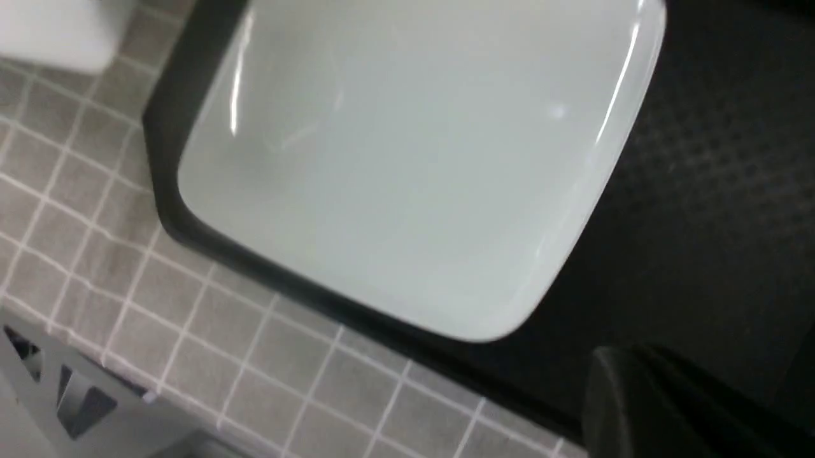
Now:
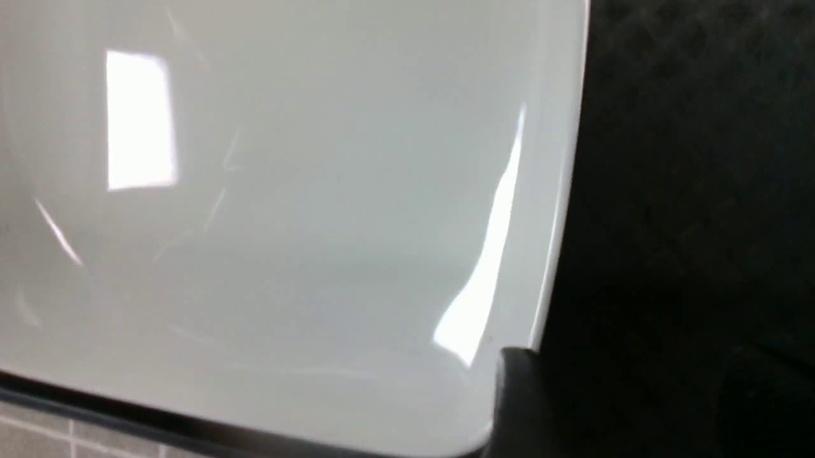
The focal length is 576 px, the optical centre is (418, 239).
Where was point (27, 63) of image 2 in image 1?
[282, 78]
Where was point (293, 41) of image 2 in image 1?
[453, 137]
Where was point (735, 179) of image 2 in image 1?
[640, 284]
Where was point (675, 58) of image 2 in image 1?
[632, 221]
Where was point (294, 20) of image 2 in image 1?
[457, 128]
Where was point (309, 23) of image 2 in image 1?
[465, 133]
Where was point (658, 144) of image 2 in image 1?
[612, 257]
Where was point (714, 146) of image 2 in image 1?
[636, 267]
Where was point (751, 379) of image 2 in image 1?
on the gripper
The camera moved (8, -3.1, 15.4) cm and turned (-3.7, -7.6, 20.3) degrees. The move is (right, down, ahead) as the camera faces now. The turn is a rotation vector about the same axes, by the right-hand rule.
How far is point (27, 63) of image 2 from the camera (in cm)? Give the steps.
In image 1: (282, 78)
Lens distortion: small
Corrected for the turn = (282, 78) rotated by (3.7, 7.6, -20.3) degrees = (305, 87)
Shift in x = 305 - 27 = 278 px
Pixels from centre = 305 - 418 = -113 px
Depth = (focal length · move right - pixels from centre · move ahead) / shift = (576 · 8 - (-113) · 15.4) / 278 = (4608 - (-1740.2)) / 278 = 6348.2 / 278 = 22.8 cm
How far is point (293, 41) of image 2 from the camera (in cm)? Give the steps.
In image 1: (453, 137)
Lens distortion: small
Corrected for the turn = (453, 137) rotated by (3.7, 7.6, -20.3) degrees = (485, 78)
Shift in x = 485 - 293 = 192 px
Pixels from centre = 485 - 418 = 67 px
Depth = (focal length · move right - pixels from centre · move ahead) / shift = (576 · 8 - 67 · 15.4) / 192 = (4608 - 1031.8) / 192 = 3576.2 / 192 = 18.6 cm
